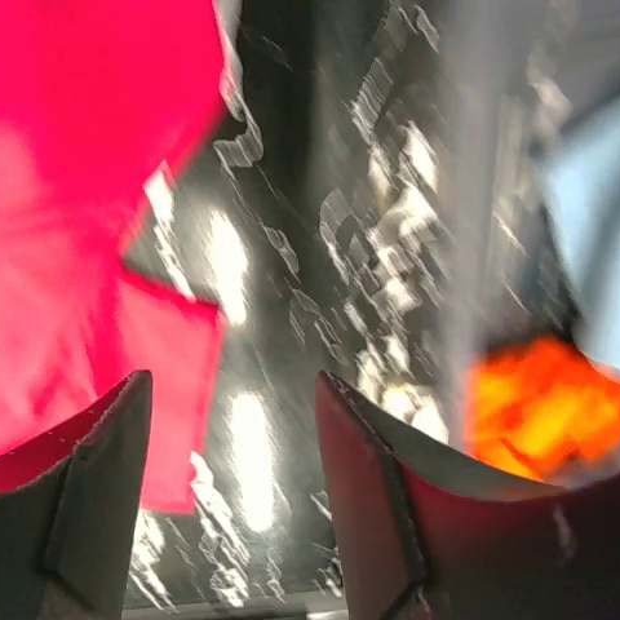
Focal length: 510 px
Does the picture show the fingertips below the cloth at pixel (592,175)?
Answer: Yes.
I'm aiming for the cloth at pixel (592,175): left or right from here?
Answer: right
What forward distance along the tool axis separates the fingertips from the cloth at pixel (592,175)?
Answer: Close to 11.5 centimeters.
